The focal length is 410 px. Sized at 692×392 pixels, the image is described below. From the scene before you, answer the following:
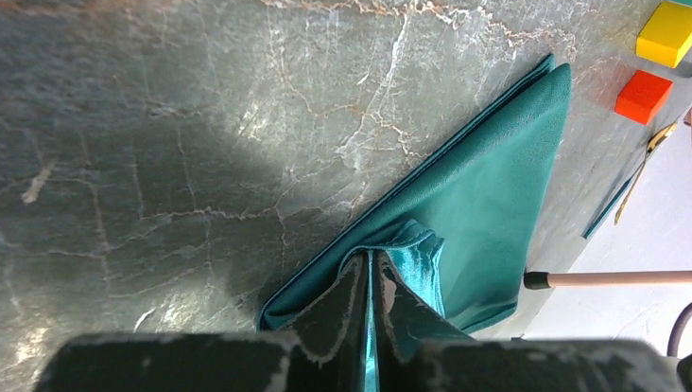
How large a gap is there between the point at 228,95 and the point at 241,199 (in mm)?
27

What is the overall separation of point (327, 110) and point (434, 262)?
0.307 feet

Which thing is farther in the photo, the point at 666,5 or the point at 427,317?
the point at 666,5

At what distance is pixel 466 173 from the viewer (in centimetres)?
16.0

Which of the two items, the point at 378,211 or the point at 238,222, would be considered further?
the point at 378,211

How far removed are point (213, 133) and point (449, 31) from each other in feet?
0.245

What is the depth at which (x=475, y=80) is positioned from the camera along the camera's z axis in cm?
14.2

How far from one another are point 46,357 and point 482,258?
0.203 m

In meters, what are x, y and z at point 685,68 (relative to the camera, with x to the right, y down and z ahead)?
(0.376, -0.141, 0.427)

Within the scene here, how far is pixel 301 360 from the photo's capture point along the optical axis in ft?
0.123

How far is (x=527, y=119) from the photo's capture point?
165 millimetres

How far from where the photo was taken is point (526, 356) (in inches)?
1.22

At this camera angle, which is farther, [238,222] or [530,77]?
[530,77]

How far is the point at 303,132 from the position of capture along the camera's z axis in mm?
102

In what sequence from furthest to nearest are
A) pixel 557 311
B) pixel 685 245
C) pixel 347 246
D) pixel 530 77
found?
pixel 557 311 → pixel 685 245 → pixel 530 77 → pixel 347 246

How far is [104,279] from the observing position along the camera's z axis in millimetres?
87

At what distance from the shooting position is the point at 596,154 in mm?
352

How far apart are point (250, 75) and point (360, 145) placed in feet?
0.143

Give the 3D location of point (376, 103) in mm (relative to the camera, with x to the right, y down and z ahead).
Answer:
(9, -26, 114)

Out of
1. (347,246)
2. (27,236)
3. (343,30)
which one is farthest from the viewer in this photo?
(347,246)

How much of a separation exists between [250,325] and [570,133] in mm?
235

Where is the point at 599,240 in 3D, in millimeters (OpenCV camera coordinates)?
(485, 84, 743)

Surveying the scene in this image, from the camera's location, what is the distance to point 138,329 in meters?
0.101
